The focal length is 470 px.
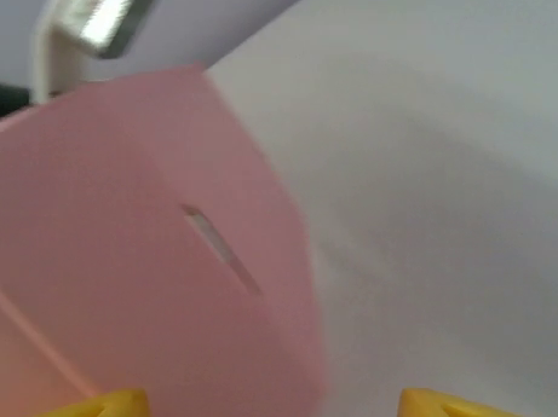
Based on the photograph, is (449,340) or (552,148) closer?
(449,340)

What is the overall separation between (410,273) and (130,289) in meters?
0.279

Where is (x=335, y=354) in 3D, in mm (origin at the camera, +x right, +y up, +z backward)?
(40, -104, -331)

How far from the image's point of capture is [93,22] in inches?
8.69

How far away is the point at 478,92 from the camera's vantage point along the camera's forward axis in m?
0.443

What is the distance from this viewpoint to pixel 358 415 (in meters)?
0.297

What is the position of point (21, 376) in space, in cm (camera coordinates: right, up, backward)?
(-5.1, -3.3, -9.1)

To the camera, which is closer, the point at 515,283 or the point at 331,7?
the point at 515,283

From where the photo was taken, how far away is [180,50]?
2.407 ft

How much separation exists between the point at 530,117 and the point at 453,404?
37.7cm

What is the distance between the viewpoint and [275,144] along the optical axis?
1.738 feet

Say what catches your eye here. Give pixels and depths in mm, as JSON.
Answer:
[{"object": "card", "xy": [126, 277], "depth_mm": 105}]

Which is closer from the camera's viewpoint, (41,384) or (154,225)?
(41,384)

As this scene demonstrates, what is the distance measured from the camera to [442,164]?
40.5cm

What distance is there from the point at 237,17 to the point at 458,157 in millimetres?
485

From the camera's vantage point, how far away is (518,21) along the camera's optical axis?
1.581 ft

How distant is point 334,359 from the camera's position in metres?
0.330

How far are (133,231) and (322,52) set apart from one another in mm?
554
